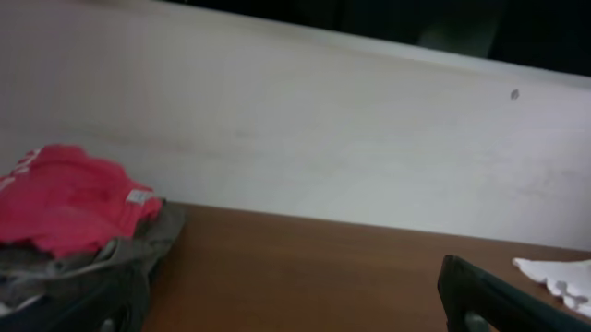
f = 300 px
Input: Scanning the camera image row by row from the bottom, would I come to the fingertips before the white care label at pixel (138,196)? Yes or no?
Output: Yes
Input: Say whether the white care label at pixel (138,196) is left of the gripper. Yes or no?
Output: Yes
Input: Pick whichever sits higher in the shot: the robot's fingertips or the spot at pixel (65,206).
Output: The spot at pixel (65,206)
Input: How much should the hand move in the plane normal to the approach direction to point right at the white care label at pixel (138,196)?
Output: Left 9.0 inches / down 6.2 inches
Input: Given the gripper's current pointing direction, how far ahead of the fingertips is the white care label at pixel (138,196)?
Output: About 11.7 inches
